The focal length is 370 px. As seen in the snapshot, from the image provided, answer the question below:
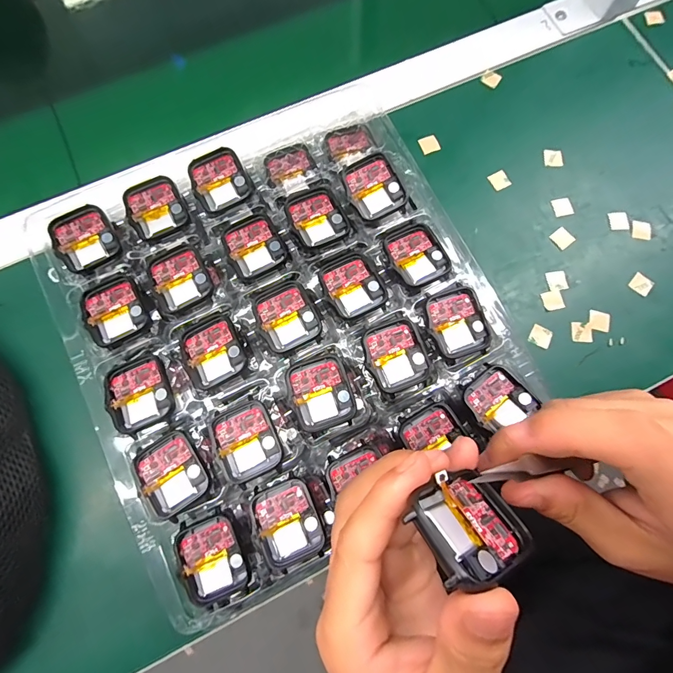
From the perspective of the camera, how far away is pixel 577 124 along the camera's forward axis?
1.083 feet

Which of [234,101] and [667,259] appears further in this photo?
[234,101]

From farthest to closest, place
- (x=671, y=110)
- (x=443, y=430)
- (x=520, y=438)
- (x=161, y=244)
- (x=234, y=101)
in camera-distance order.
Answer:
(x=234, y=101), (x=671, y=110), (x=161, y=244), (x=443, y=430), (x=520, y=438)

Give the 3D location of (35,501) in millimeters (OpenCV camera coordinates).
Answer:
(-192, 105, 236)

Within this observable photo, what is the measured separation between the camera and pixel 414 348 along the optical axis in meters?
0.238

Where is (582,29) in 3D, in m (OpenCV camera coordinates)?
(0.235, -0.293, 0.353)

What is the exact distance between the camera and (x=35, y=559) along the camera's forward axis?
9.02 inches

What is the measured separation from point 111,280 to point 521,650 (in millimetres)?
421

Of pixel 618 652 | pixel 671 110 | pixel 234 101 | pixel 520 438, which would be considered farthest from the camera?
pixel 234 101

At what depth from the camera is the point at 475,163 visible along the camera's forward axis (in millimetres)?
316

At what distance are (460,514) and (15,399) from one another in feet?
0.950

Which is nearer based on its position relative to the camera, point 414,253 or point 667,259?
point 414,253

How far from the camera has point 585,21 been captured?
13.85 inches

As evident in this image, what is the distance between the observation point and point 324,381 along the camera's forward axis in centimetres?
23.1

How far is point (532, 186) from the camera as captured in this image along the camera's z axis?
311mm

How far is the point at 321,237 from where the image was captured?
0.258 meters

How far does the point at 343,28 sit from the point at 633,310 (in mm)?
750

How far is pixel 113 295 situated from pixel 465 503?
242 millimetres

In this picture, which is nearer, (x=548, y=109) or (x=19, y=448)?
(x=19, y=448)

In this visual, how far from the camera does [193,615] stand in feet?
0.684

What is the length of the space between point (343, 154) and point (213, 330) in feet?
0.532

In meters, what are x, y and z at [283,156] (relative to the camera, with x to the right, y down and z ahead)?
(-0.040, -0.135, 0.277)

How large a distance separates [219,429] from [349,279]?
12.7cm
